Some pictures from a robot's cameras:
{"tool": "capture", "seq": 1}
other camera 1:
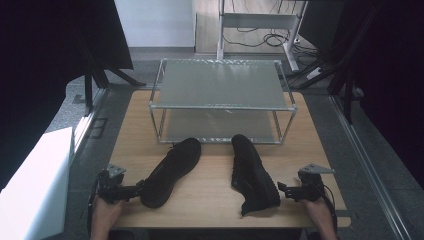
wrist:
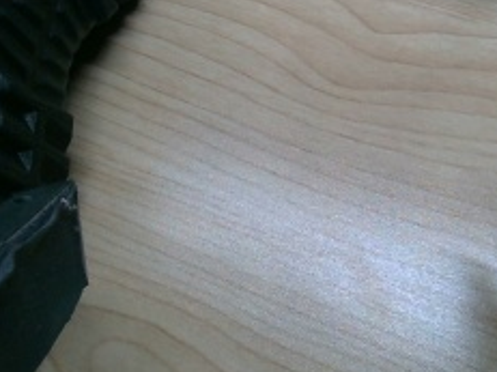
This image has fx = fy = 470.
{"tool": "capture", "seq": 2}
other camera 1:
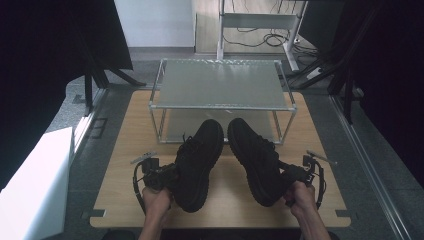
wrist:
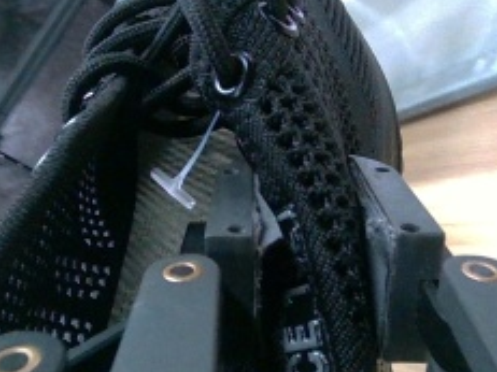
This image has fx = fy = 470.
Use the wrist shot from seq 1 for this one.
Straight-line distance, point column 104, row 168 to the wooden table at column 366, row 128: 77mm.
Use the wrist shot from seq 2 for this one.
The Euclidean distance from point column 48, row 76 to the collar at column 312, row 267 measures 1335mm.
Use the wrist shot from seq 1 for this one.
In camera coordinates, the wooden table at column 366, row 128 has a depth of 133mm.
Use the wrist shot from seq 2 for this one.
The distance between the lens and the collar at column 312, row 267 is 86mm.
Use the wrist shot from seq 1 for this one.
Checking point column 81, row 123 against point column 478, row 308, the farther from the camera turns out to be point column 81, row 123.
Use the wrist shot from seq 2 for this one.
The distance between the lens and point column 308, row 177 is 90mm.
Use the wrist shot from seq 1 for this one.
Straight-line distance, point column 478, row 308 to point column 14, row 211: 98mm.
